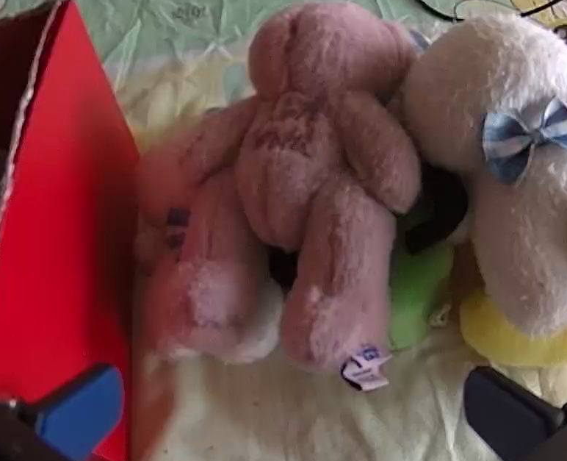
Q1. Can you tell how far pixel (191, 39) is from the camera? Give it in millimetres.
A1. I'd say 393 mm.

Q2. What's the camera's distance to pixel (153, 60)? Give it in millimetres.
A2. Around 380 mm.

Q3. Which has the larger distance to the camera, pixel (445, 399) or pixel (110, 56)?
A3. Pixel (110, 56) is the more distant one.

Q4. How far does pixel (157, 110) lie from the point of view of this shot? Give it in millimetres.
A4. Estimated at 345 mm.

Q5. Tell me how far into the scene pixel (253, 14) sits, measured from the camera. Give it in millimetres.
A5. Estimated at 409 mm.

Q6. what depth is pixel (419, 366) at
Give it in millimetres.
A6. Around 226 mm.

